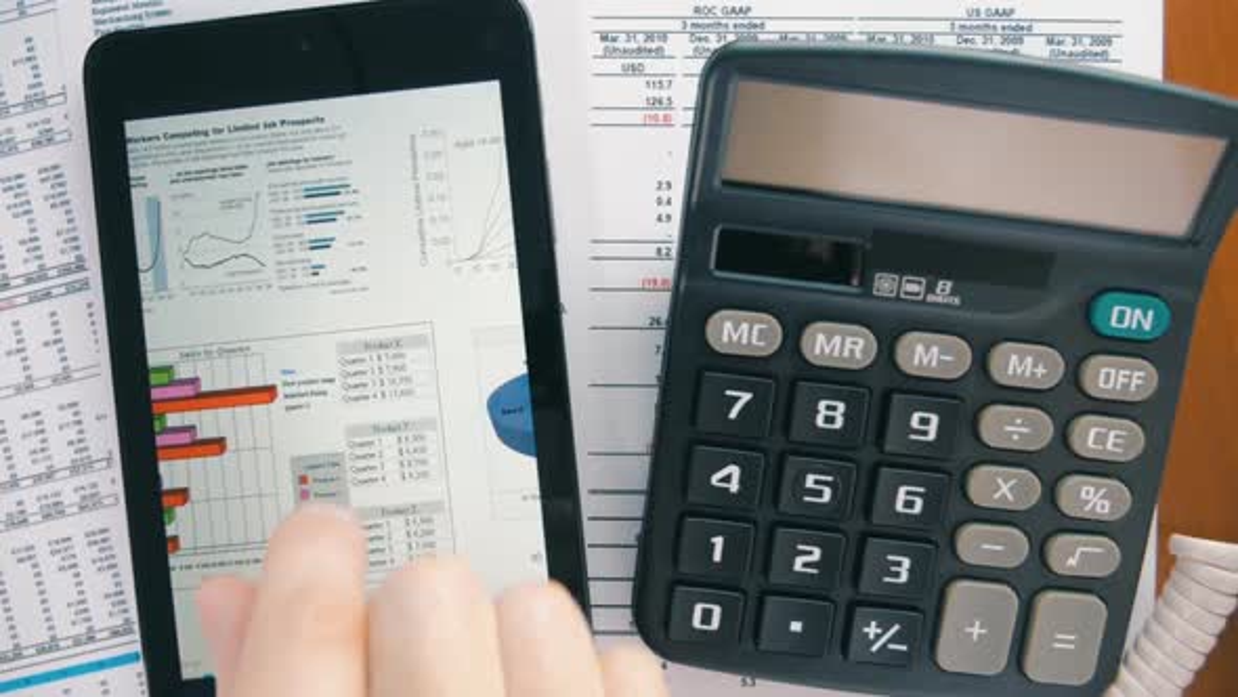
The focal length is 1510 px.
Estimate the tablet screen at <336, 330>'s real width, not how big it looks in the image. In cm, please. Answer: 10.0 cm
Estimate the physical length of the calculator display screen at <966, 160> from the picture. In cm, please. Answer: 11.3 cm
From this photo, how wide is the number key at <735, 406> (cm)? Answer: 1.9 cm
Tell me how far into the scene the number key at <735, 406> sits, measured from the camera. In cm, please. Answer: 36.7 cm
